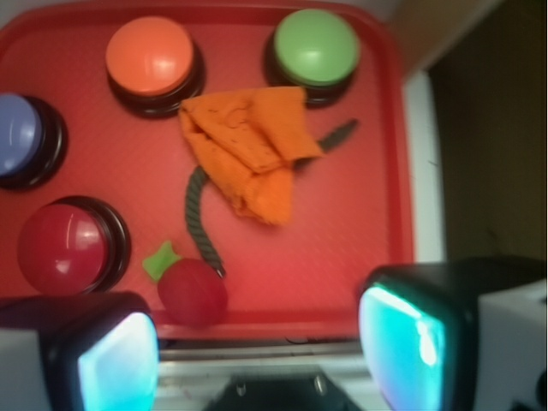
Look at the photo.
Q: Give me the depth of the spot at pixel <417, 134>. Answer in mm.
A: The depth is 258 millimetres.
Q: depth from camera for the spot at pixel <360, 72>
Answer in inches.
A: 10.2 inches.
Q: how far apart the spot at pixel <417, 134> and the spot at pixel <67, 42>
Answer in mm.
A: It comes to 348 millimetres.
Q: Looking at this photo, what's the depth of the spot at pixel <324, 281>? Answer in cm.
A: About 24.3 centimetres.
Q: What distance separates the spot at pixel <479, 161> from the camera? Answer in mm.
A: About 250 millimetres.
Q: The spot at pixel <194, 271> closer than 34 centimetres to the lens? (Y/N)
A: Y
